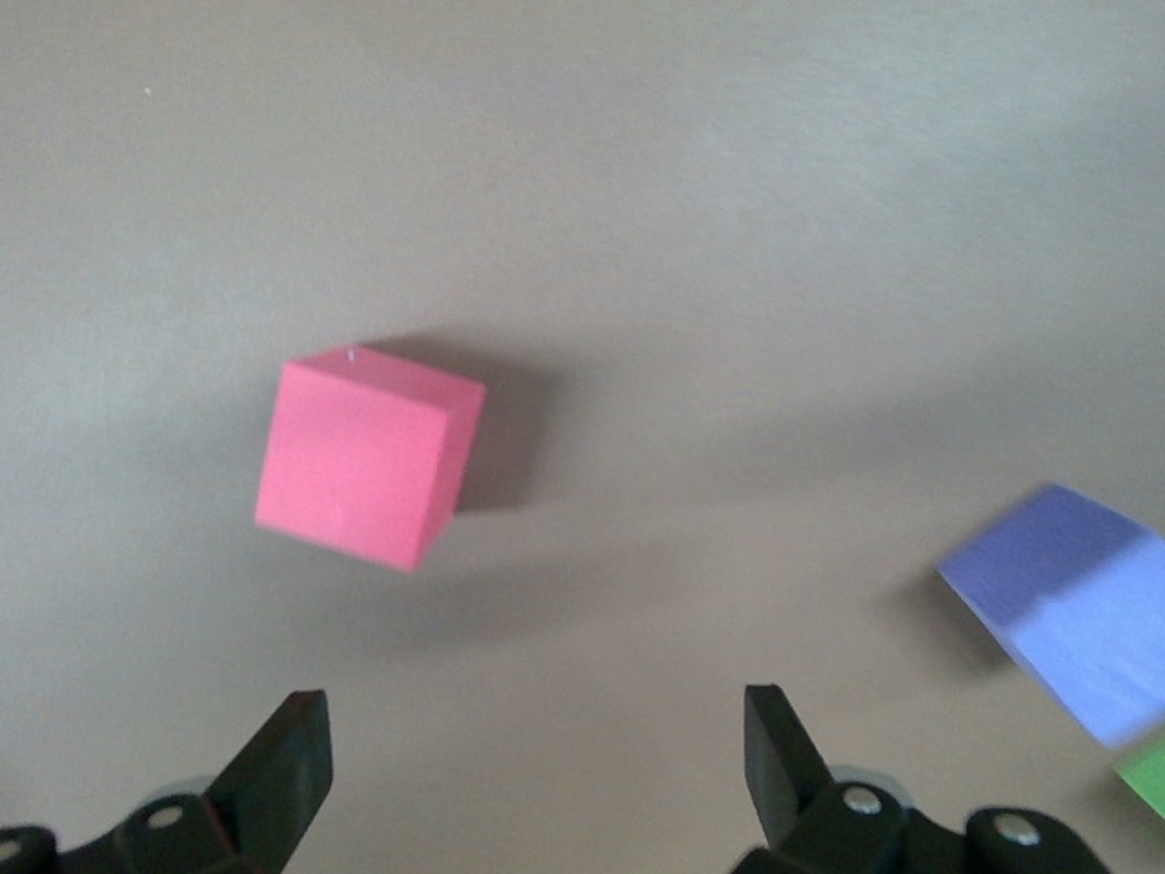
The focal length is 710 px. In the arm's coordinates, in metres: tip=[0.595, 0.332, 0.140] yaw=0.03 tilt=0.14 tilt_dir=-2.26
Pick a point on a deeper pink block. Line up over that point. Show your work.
Deeper pink block: pixel (370, 441)
Spot straight below the gripper: (588, 507)
Error right in the image ≈ -0.067 m
Error up in the image ≈ 0.043 m
Image right, in the arm's axes = (cos(yaw), sin(yaw)) = (cos(0.03), sin(0.03)) = (1.000, 0.030)
Image up, in the arm's axes = (-sin(yaw), cos(yaw)) = (-0.030, 1.000)
Move = error right · image right + error up · image up = -0.067 · (1.000, 0.030) + 0.043 · (-0.030, 1.000) = (-0.068, 0.041) m
Target = tip + move = (0.595, 0.332) + (-0.068, 0.041) = (0.527, 0.373) m
Distance to move = √((-0.068)² + 0.041²) = 0.079 m
Lined up already (within 0.02 m)? 0.079 ≥ 0.02, so no
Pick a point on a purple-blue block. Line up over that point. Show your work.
Purple-blue block: pixel (1062, 578)
Spot straight below the gripper: (588, 507)
Error right in the image ≈ 0.168 m
Error up in the image ≈ -0.008 m
Image right, in the arm's axes = (cos(yaw), sin(yaw)) = (cos(0.03), sin(0.03)) = (1.000, 0.030)
Image up, in the arm's axes = (-sin(yaw), cos(yaw)) = (-0.030, 1.000)
Move = error right · image right + error up · image up = 0.168 · (1.000, 0.030) + (-0.008) · (-0.030, 1.000) = (0.168, -0.003) m
Target = tip + move = (0.595, 0.332) + (0.168, -0.003) = (0.763, 0.329) m
Distance to move = √(0.168² + (-0.003)²) = 0.168 m
Lined up already (within 0.02 m)? 0.168 ≥ 0.02, so no
